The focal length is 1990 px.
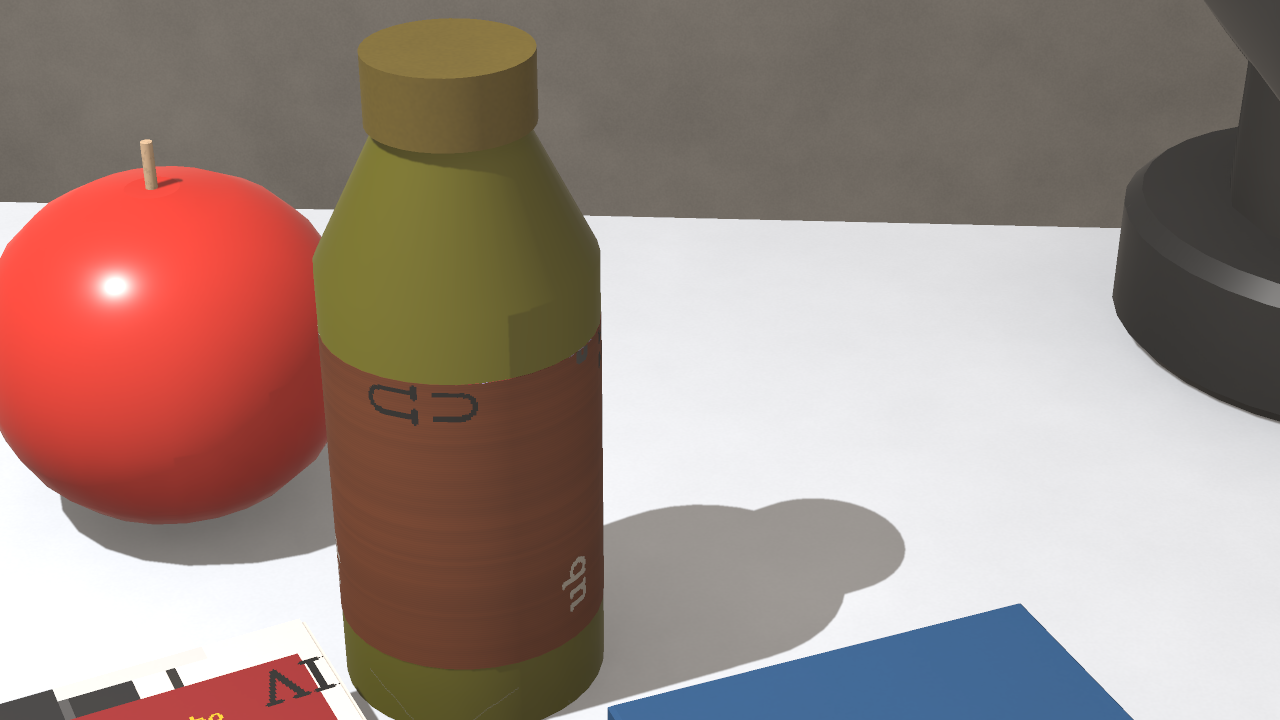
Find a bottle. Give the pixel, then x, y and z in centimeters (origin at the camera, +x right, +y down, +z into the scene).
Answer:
[462,388], at (-3.0, 0.5, 33.6)

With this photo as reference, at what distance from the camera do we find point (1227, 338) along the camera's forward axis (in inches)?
18.49

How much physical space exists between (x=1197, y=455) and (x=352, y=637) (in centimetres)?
20.4

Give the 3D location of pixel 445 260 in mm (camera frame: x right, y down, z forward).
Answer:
(-32, -16, 329)

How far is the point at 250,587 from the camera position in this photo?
1.354ft

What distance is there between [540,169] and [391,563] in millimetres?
76

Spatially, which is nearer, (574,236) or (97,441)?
(574,236)

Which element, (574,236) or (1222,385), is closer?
(574,236)

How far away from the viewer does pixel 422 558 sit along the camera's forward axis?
0.353 m

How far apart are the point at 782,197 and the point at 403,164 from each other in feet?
1.257

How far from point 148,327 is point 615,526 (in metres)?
0.110

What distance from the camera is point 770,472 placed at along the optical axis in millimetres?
453

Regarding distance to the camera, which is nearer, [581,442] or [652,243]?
[581,442]

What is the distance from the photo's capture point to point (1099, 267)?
54.7cm

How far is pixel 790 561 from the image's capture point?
42.1 cm

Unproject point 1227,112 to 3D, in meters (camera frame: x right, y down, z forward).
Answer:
(0.201, -0.084, 0.678)

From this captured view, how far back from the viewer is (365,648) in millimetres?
372

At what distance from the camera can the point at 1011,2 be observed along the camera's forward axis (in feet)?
2.177
